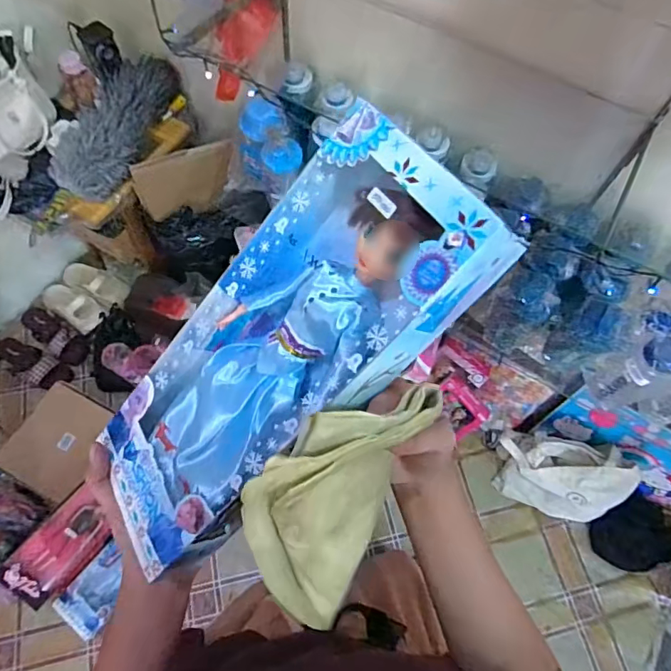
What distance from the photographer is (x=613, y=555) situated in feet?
4.315

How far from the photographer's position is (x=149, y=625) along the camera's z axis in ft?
1.207

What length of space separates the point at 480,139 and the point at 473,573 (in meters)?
0.789

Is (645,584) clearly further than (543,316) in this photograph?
Yes

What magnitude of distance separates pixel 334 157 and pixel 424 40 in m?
0.720

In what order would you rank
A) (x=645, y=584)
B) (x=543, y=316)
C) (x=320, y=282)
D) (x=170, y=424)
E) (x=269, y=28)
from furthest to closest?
(x=645, y=584) → (x=269, y=28) → (x=543, y=316) → (x=170, y=424) → (x=320, y=282)

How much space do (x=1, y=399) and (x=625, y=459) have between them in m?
1.720

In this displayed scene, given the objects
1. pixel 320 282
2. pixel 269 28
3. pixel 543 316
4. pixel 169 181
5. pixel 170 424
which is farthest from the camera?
pixel 169 181

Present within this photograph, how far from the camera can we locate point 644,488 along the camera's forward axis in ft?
4.265

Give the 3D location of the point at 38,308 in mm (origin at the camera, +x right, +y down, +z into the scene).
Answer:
(-956, -86, 1584)

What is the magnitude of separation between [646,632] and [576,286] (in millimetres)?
1005

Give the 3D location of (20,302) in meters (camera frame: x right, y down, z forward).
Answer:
(-0.968, -0.102, 1.510)

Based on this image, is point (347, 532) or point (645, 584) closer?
point (347, 532)

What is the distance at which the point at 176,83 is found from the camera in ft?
3.971

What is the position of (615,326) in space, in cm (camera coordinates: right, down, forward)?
(43.2, -1.4, 75.7)

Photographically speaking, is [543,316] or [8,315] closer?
[543,316]

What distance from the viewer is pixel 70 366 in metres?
1.493

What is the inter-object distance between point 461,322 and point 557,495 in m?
0.523

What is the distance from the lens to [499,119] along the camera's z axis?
87.9 cm

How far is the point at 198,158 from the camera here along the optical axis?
3.741 feet

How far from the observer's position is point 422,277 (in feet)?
0.818

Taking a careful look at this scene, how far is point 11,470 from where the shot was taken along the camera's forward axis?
1.326 m

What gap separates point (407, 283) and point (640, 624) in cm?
145.6
